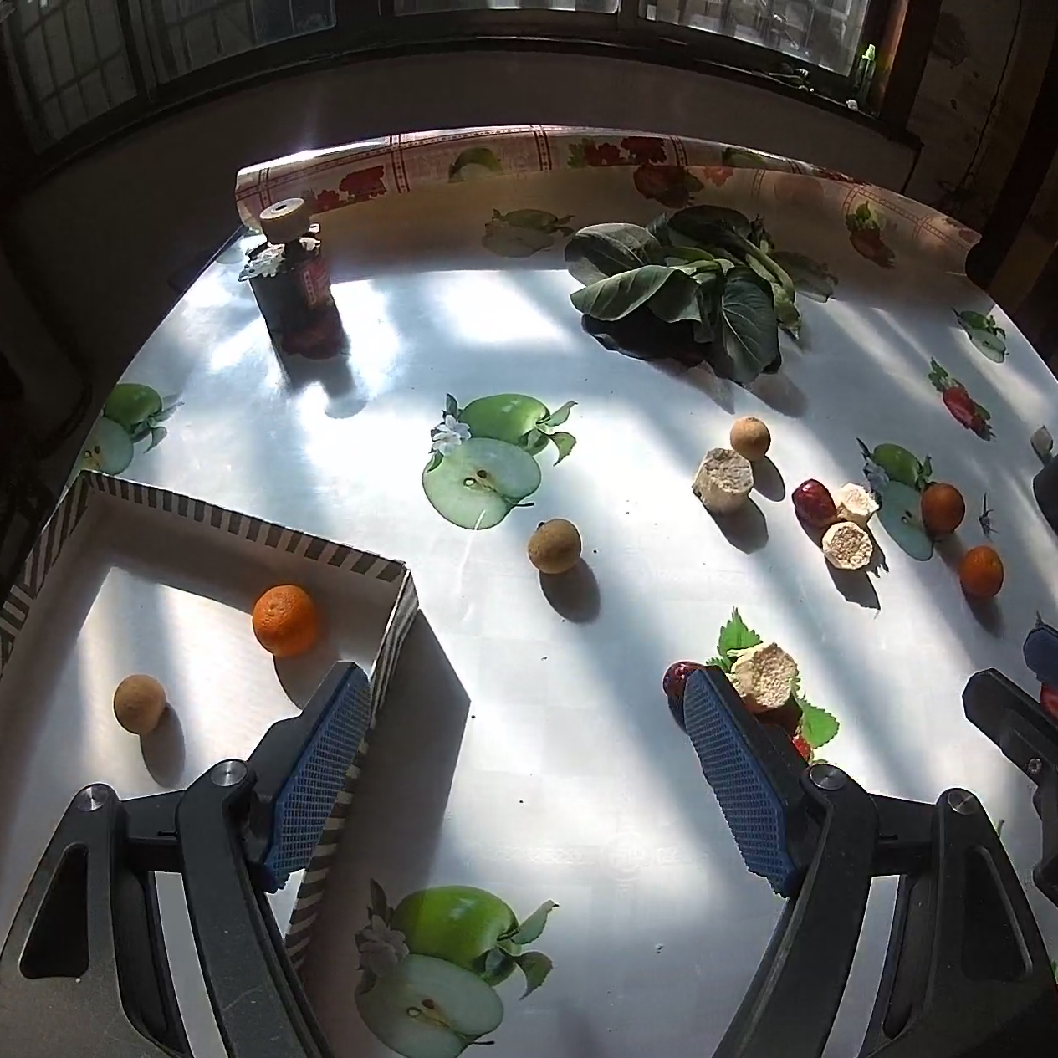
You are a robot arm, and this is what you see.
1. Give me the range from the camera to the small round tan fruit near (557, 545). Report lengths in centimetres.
About 22.4 centimetres from the camera.
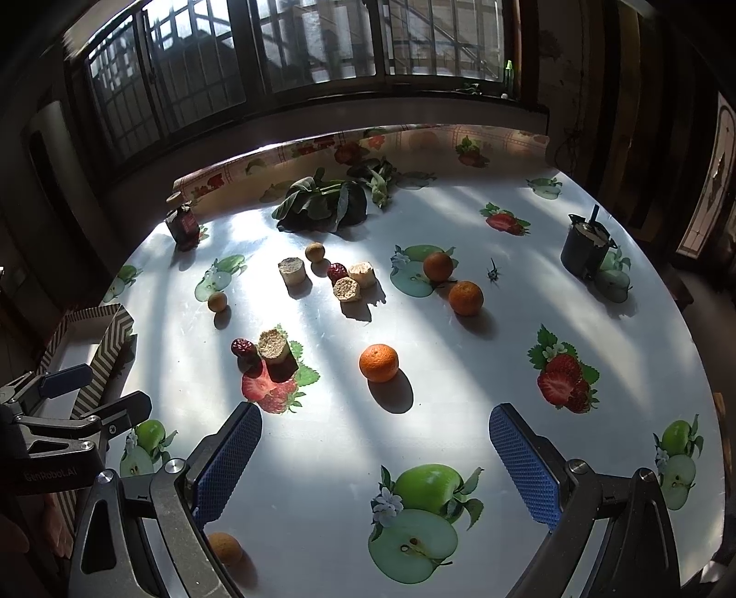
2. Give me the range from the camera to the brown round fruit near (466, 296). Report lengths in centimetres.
About 24.8 centimetres from the camera.
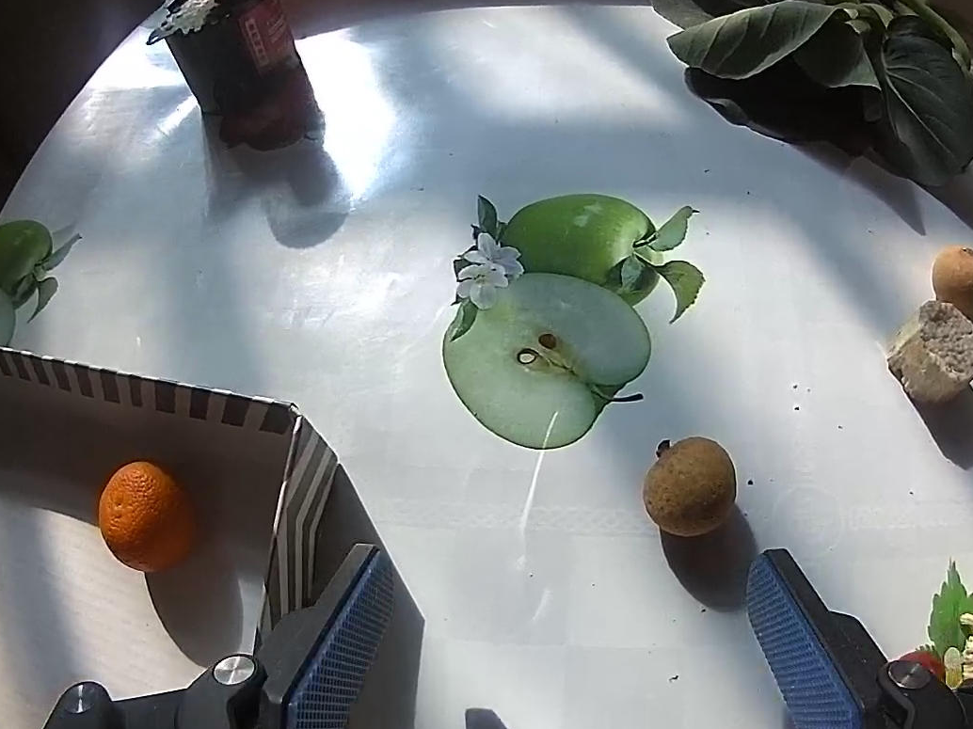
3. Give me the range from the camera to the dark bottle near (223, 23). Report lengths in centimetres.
About 17.1 centimetres from the camera.
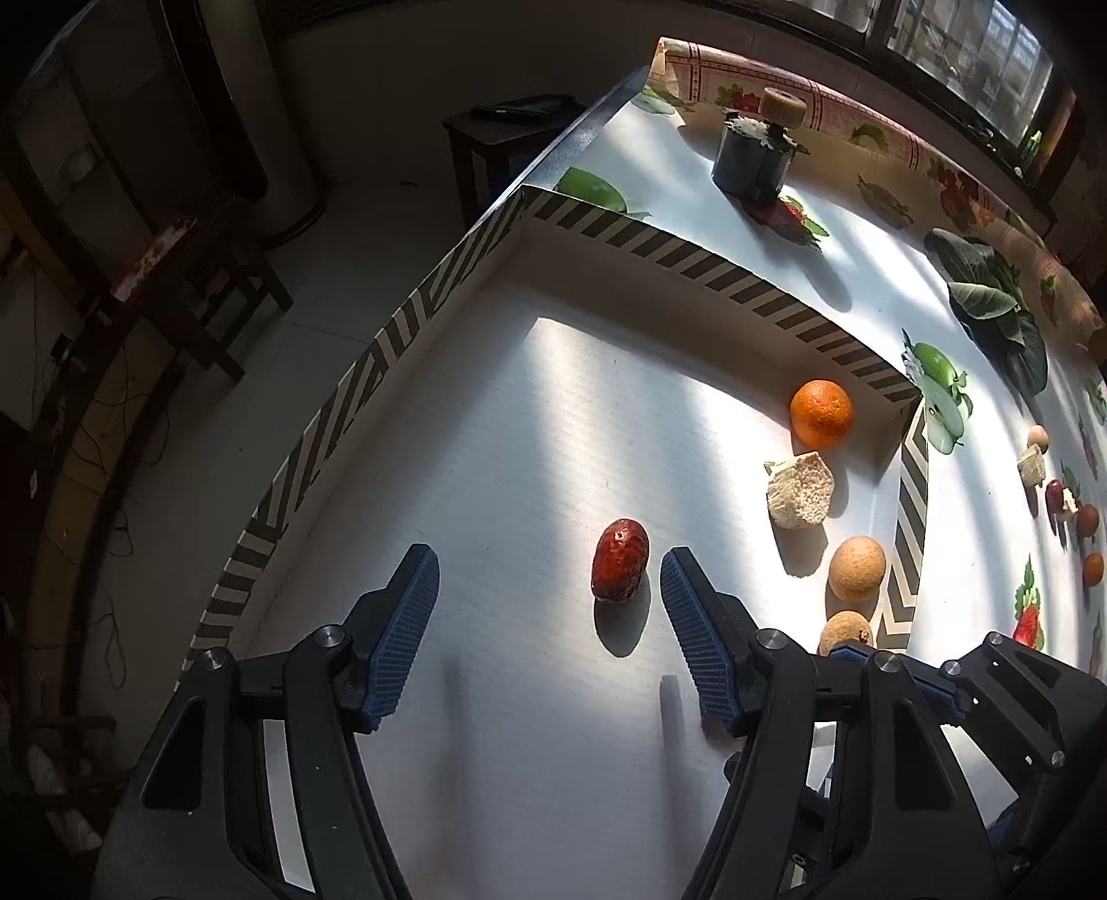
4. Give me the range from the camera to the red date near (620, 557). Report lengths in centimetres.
About 12.5 centimetres from the camera.
